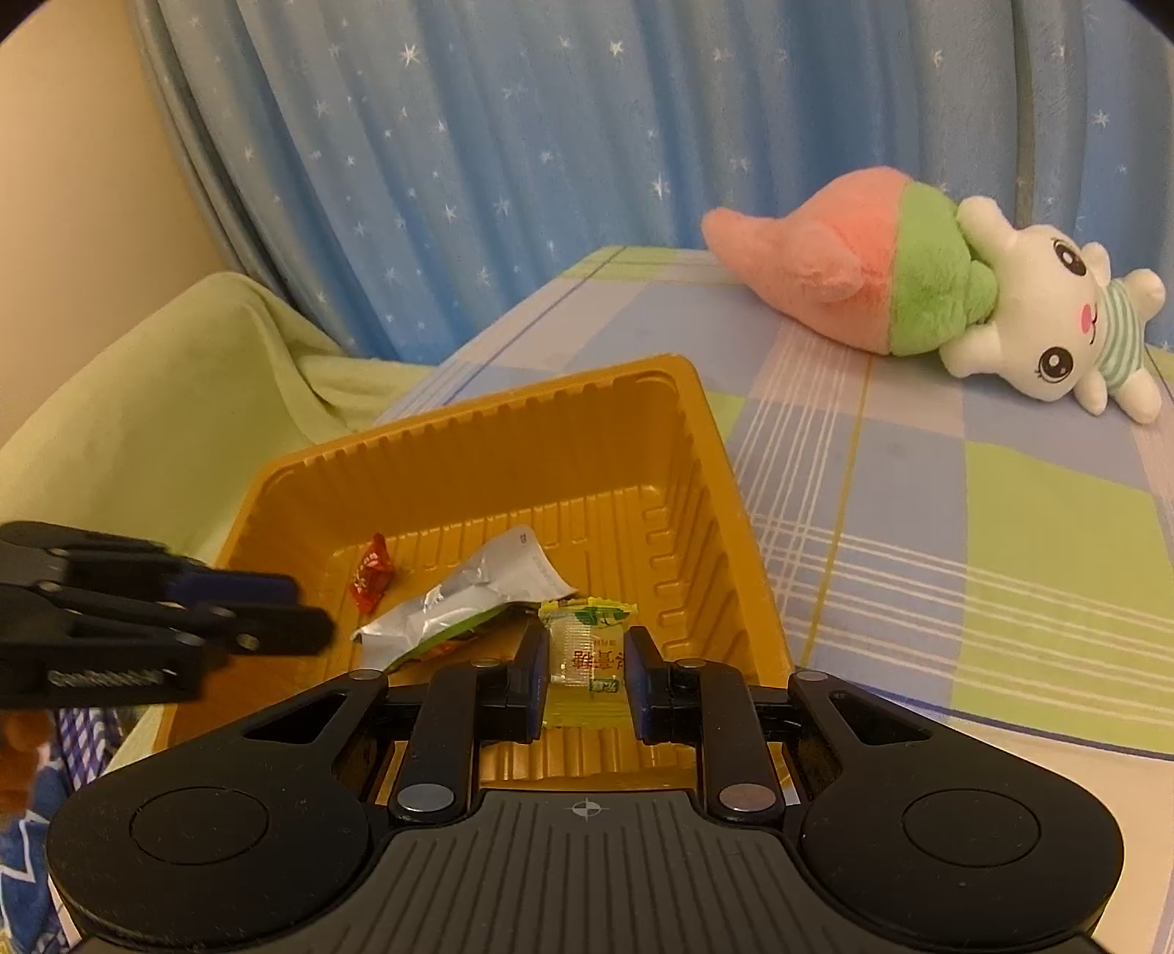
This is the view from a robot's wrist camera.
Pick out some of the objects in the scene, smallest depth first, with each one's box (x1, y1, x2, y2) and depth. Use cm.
1. red candy wrapper: [349, 534, 393, 615], 29.1 cm
2. orange plastic bin: [160, 356, 791, 788], 30.4 cm
3. light green blanket: [0, 273, 429, 560], 86.7 cm

